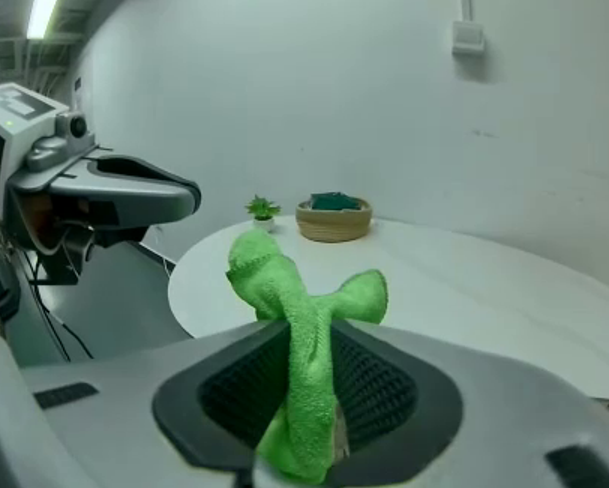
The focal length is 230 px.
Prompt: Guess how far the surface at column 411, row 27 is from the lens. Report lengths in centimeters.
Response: 43.9

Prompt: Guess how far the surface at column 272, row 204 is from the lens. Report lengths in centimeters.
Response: 65.1

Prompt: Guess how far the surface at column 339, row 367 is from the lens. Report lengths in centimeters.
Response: 10.3

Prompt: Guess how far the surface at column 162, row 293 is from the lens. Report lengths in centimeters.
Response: 143.5

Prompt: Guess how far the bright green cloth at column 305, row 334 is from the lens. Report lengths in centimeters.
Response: 11.0

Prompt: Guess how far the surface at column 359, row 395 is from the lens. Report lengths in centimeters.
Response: 8.6

